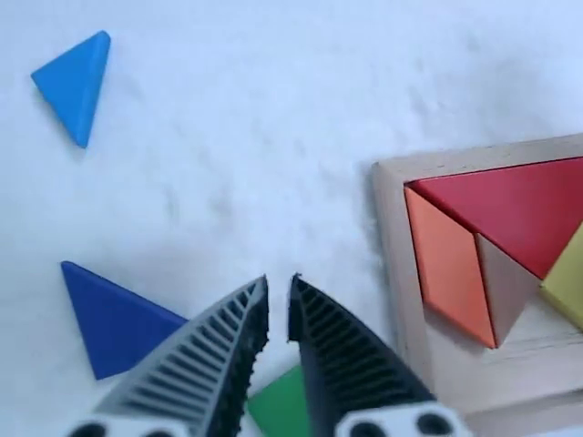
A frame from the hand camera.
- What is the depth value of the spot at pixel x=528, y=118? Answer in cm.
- 18.5 centimetres
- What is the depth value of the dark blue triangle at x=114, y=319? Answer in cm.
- 15.7 centimetres
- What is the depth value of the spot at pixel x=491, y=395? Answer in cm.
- 17.6 centimetres
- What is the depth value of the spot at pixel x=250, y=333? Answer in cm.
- 10.6 centimetres
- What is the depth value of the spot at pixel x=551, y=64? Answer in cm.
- 18.7 centimetres
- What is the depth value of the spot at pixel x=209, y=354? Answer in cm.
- 9.3 centimetres
